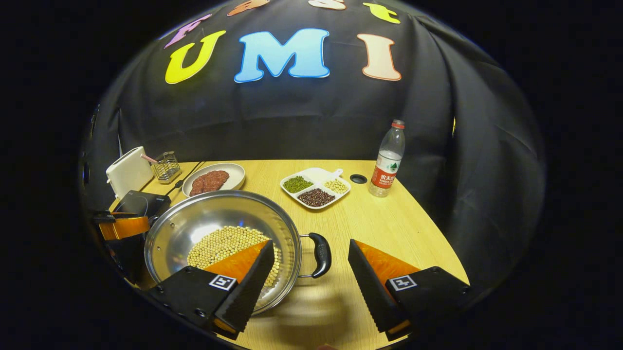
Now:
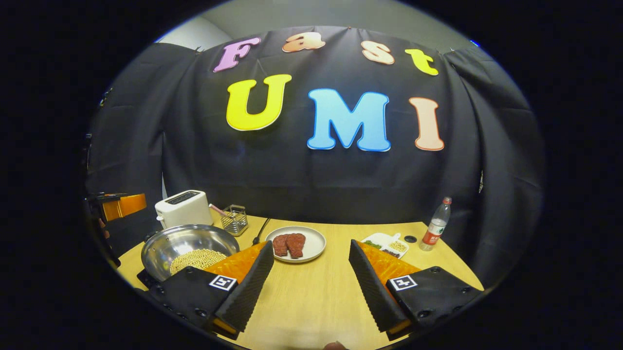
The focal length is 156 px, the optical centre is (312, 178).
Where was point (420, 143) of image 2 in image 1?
[369, 71]
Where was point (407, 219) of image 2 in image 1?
[356, 156]
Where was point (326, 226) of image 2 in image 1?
[258, 163]
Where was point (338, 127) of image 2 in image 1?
[268, 59]
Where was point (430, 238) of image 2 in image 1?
[380, 178]
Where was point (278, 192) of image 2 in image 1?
[211, 134]
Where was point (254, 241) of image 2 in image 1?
[177, 184]
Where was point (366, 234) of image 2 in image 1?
[300, 169]
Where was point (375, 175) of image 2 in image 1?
[311, 103]
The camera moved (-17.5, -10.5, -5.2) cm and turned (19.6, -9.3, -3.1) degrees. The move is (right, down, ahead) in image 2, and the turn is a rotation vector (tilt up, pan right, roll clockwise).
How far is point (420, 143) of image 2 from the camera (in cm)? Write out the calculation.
In image 1: (369, 71)
Lens distortion: too large to triangulate
Depth by eye ~ 58.1 cm
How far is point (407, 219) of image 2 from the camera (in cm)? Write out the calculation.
In image 1: (356, 156)
Lens distortion: too large to triangulate
Depth by eye ~ 66.5 cm
